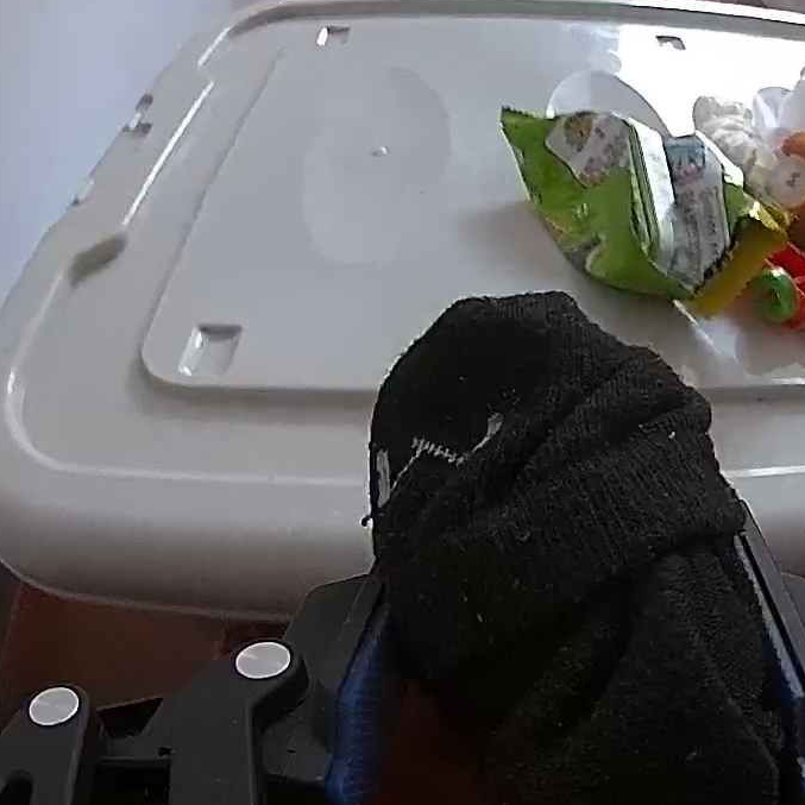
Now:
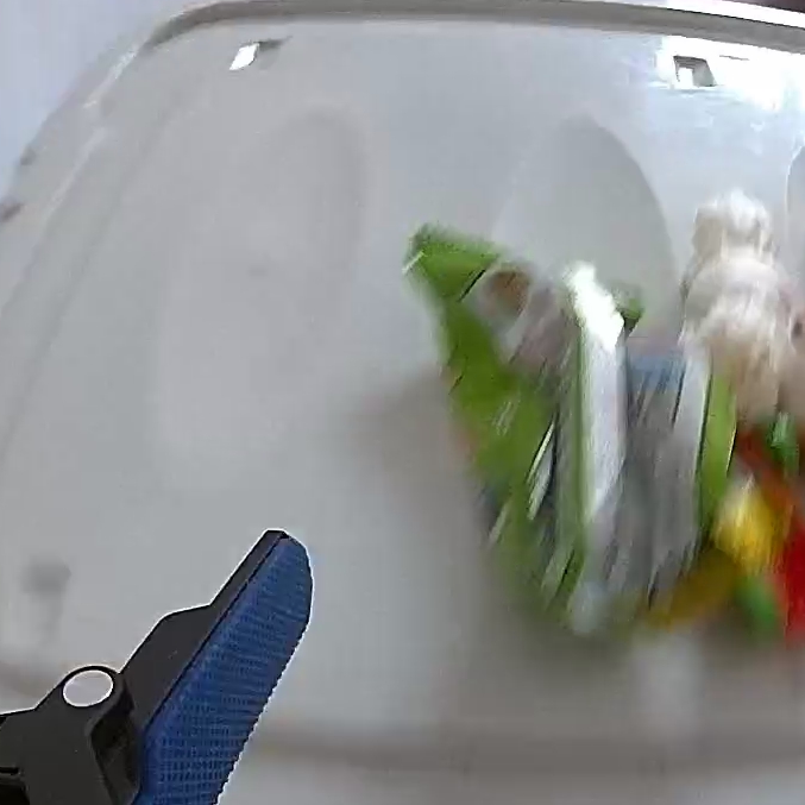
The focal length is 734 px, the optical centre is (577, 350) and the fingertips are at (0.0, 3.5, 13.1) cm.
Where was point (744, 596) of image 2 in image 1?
[769, 272]
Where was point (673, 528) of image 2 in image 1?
[713, 232]
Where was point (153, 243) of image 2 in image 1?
[281, 142]
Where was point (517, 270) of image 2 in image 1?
[582, 113]
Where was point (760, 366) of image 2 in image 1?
[752, 162]
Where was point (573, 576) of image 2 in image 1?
[653, 261]
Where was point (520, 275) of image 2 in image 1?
[585, 115]
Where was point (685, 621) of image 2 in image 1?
[724, 310]
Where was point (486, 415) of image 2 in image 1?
[569, 210]
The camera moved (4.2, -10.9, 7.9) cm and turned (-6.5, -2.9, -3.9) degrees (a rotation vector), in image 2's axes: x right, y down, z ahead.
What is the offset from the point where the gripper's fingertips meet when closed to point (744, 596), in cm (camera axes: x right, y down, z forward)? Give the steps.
In image 1: (769, 272)
Lens distortion: large, but it mostly cancels out here
Without the rotation = (769, 272) rotated by (6.5, 2.9, 3.9) degrees = (821, 200)
Disparity in y = 200 - 596 = -396 px
Pixels from centre = 200 - 350 = -150 px
Depth = (focal length * move down - pixels from centre * move ahead) / disparity = (734 * (-10.9) - (-150) * 7.9) / (-396) = (-8000.6 - (-1185)) / (-396) = -6815.6 / (-396) = 17.2 cm
Right of the camera ~ 4.2 cm
Down from the camera ~ 6.1 cm
From the fingertips = (right, down, depth) - fingertips = (4.2, 6.1, 17.2) - (0.0, 3.5, 13.1) = (4.2, 2.6, 4.1) cm
Would the fingertips close on that exact spot? no
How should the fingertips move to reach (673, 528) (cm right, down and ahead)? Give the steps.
In image 1: (713, 232)
Lens distortion: small
Without the rotation = (713, 232) rotated by (6.5, 2.9, 3.9) degrees = (767, 154)
Disparity in y = 154 - 528 = -374 px
Pixels from centre = 154 - 350 = -196 px
Depth = (focal length * move down - pixels from centre * move ahead) / disparity = (734 * (-10.9) - (-196) * 7.9) / (-374) = (-8000.6 - (-1548.4)) / (-374) = -6452.2 / (-374) = 17.3 cm
Right of the camera = (x - centre x) * depth / focal length = (673 - 577) * 17.3 / 734 = 2.3 cm
Down from the camera = (y - centre y) * depth / focal length = (528 - 350) * 17.3 / 734 = 4.2 cm
From the fingertips = (right, down, depth) - fingertips = (2.3, 4.2, 17.3) - (0.0, 3.5, 13.1) = (2.3, 0.7, 4.2) cm
Would the fingertips close on that exact spot? no
